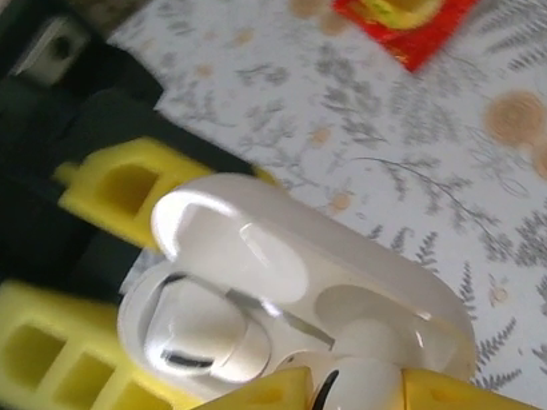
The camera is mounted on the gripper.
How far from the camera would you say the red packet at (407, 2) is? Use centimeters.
38.9 centimeters
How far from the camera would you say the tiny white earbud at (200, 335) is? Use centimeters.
8.8 centimeters
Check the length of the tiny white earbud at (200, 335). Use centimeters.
2.1 centimeters
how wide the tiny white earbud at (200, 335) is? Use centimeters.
1.4 centimeters
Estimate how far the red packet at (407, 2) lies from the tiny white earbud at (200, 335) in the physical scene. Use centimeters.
35.2 centimeters
